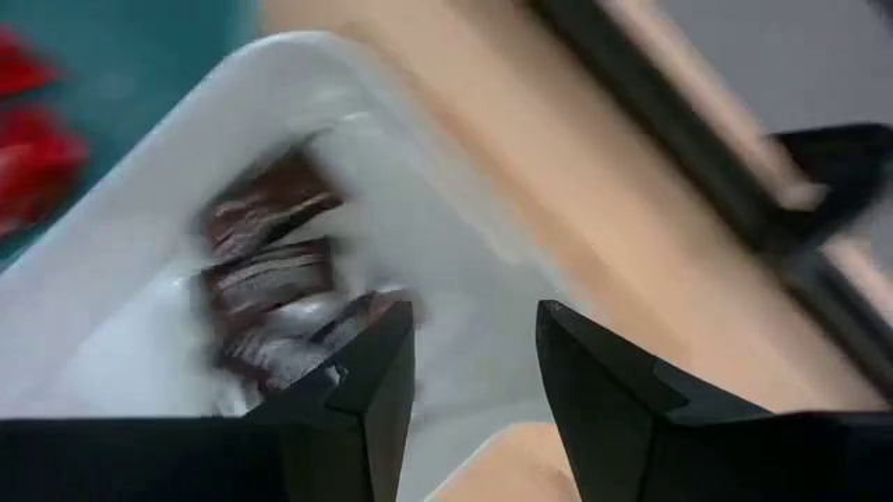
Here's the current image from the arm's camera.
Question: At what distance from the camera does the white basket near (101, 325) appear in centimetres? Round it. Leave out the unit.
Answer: 18

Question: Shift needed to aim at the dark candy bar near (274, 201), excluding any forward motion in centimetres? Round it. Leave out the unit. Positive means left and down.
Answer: 8, -1

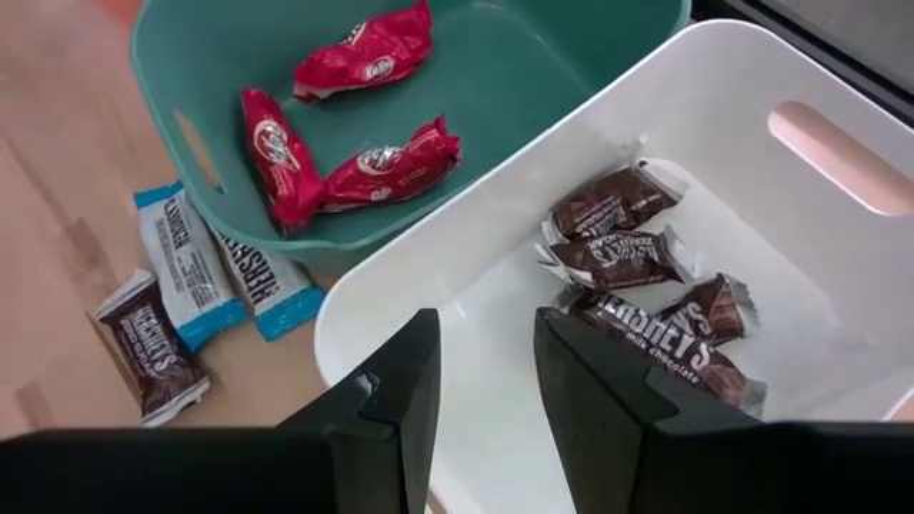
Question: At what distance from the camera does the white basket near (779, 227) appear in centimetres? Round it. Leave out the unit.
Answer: 21

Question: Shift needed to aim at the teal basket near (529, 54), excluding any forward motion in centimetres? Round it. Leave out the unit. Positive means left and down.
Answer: -3, -7

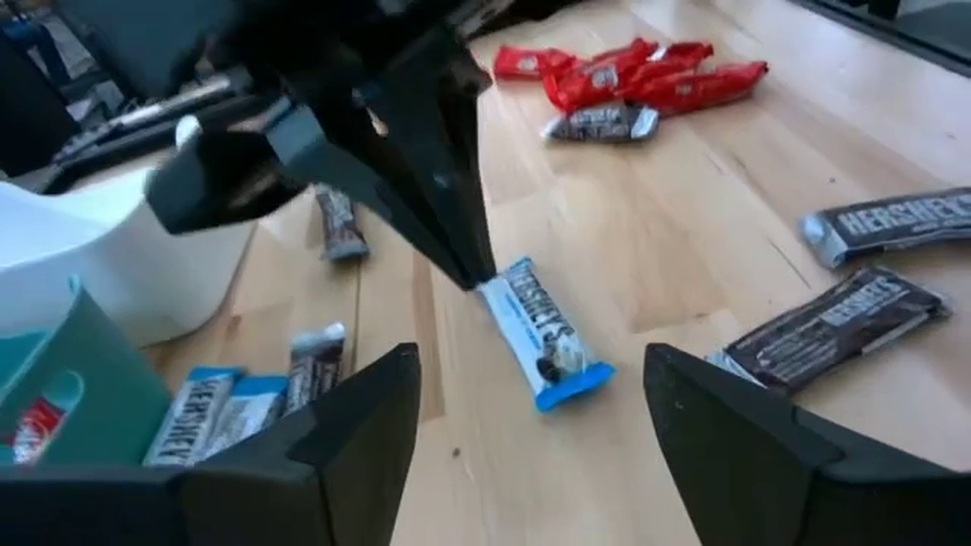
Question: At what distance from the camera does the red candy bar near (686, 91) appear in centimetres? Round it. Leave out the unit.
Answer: 31

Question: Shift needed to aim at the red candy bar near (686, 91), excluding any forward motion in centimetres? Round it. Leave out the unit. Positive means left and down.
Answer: -12, -6

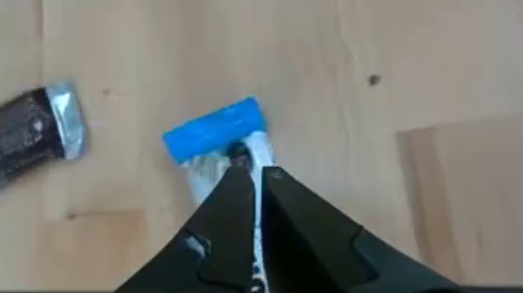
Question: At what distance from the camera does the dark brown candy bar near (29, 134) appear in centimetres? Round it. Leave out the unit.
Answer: 19

